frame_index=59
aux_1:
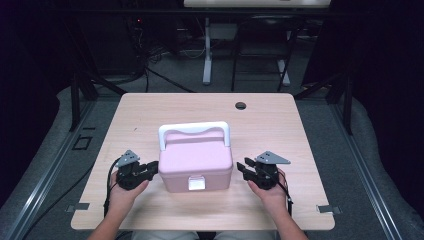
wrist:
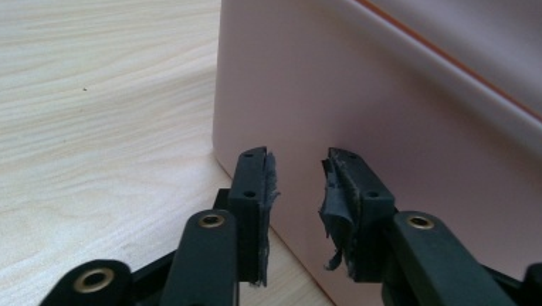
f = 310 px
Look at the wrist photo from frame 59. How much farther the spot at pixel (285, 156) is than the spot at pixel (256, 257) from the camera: 2 in.
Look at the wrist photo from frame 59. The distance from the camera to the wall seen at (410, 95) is 3 in.
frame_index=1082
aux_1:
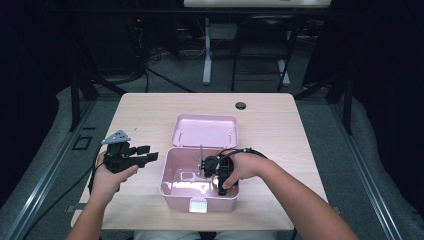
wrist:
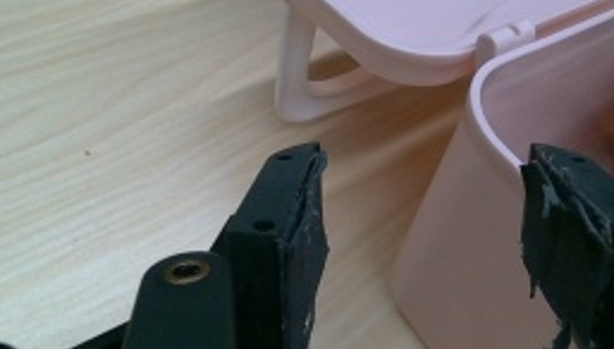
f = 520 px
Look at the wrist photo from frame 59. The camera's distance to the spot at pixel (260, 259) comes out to 3 in.
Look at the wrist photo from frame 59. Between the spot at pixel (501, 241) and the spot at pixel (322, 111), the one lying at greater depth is the spot at pixel (322, 111).
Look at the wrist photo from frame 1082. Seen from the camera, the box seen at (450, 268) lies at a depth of 7 in.
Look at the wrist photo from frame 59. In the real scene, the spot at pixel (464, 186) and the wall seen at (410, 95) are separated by 1 in, point to point.
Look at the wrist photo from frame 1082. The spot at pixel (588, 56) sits 8 in from the camera.
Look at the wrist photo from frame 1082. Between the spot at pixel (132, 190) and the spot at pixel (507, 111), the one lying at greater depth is the spot at pixel (132, 190).
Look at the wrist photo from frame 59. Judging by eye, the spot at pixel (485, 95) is 3 in from the camera.
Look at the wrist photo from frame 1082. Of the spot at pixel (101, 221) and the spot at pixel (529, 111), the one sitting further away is the spot at pixel (101, 221).
